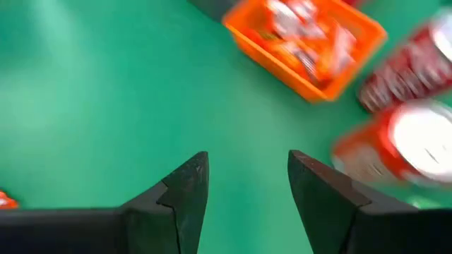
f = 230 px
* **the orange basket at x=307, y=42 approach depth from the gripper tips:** 22 centimetres
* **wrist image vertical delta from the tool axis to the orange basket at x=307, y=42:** up by 5 centimetres
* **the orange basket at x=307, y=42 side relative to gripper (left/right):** right
